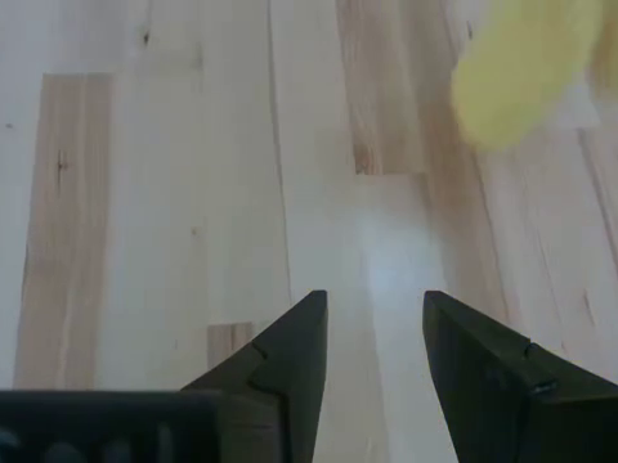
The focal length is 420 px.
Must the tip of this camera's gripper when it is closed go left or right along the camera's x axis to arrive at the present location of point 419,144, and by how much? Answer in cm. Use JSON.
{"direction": "right", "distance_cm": 5.1}

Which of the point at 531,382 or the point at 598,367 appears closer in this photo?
the point at 531,382

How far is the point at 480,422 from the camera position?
0.232ft

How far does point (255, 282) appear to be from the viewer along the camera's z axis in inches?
8.91

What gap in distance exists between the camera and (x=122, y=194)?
9.25 inches

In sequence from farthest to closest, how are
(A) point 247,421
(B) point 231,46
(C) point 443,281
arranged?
(B) point 231,46 > (C) point 443,281 > (A) point 247,421

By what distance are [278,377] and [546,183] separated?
0.253 meters

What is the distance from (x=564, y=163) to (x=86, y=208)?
0.289 meters

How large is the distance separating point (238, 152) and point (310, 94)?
5.9 centimetres

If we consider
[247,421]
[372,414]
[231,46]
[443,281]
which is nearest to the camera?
[247,421]

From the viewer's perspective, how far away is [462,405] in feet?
0.258

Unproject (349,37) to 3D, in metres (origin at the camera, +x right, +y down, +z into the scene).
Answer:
(0.027, -0.128, 0.275)

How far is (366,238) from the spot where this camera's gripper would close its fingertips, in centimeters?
13.1

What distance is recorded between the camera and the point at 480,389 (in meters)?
0.071

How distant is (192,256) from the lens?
228 mm

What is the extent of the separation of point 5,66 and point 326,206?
0.202 metres

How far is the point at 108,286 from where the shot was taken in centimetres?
22.1

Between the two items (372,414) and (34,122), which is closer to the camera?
(372,414)

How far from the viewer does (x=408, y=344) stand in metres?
0.222

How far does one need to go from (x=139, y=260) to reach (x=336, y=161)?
0.123m

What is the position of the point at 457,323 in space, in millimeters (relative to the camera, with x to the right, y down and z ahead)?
(30, 18, 81)

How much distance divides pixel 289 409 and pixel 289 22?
0.269 m

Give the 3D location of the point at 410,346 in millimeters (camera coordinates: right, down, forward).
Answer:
(55, 62, 222)

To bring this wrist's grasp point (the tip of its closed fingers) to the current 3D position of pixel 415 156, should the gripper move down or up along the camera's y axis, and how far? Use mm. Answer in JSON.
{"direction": "up", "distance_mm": 65}

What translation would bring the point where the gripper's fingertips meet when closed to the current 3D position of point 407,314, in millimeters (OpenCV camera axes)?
(36, 27, 118)

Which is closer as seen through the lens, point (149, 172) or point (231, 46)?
point (149, 172)

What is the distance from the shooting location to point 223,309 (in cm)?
22.1
